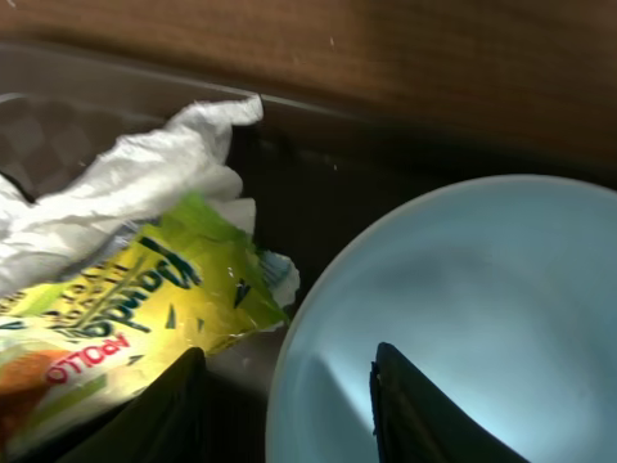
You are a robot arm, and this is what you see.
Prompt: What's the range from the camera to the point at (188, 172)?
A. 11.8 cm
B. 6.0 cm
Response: A. 11.8 cm

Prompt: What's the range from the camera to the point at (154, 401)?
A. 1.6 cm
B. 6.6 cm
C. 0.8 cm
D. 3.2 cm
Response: B. 6.6 cm

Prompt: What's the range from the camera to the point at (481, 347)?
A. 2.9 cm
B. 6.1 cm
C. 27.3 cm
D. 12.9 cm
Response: D. 12.9 cm

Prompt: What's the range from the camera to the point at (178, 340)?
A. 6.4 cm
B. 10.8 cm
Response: B. 10.8 cm

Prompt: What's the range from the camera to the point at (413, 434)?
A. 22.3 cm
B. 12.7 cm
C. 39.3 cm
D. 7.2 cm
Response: D. 7.2 cm

